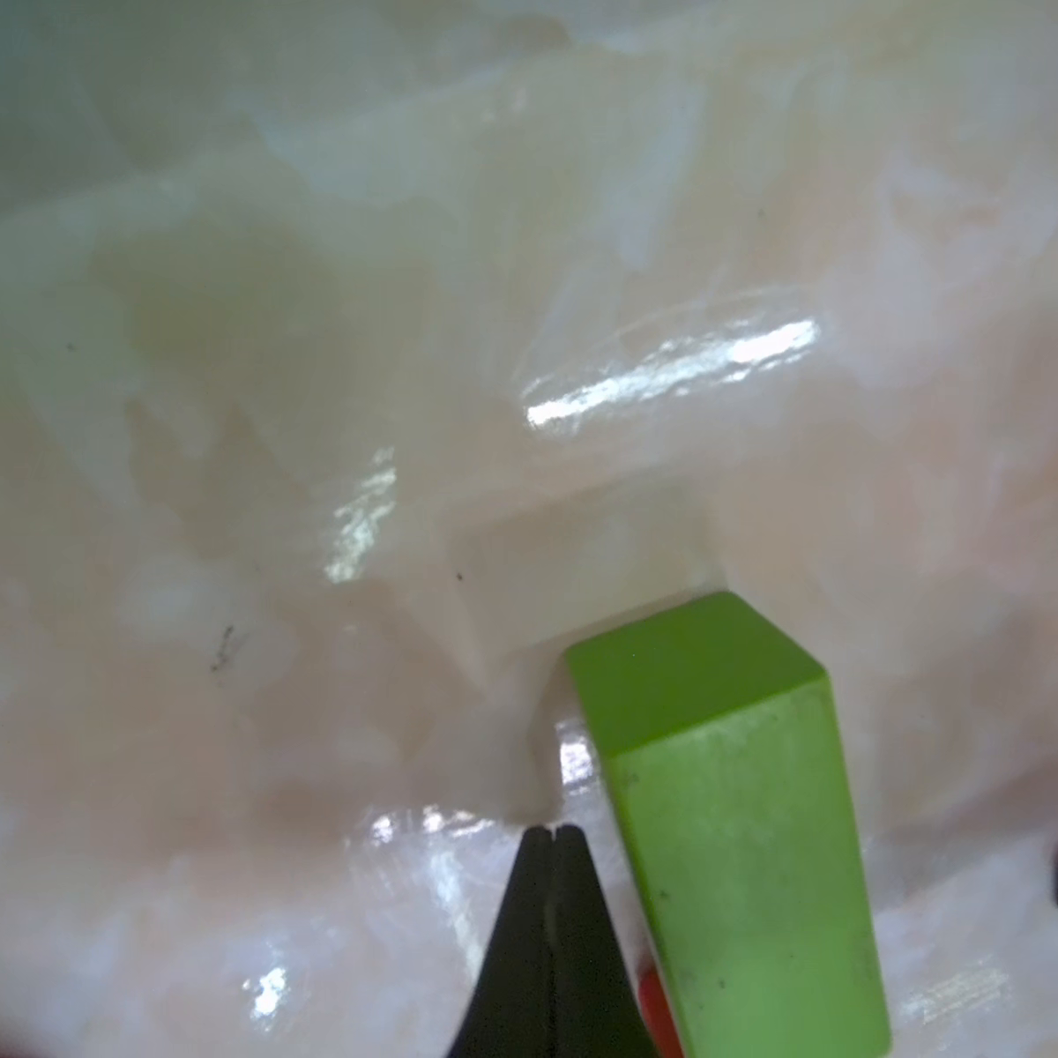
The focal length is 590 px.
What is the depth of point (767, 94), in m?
0.09
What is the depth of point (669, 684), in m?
0.08
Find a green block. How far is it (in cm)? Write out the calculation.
Position in the image: (708, 703)
Endpoints: (634, 873), (851, 808)
Apparent span = √((851 − 634)² + (873 − 808)²) = 227 px
Physical span ≈ 3.0 cm
Distance from the camera = focal length × physical span ÷ apparent span = 590 × 3.0 ÷ 227 = 7.8 cm
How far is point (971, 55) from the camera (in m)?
0.09
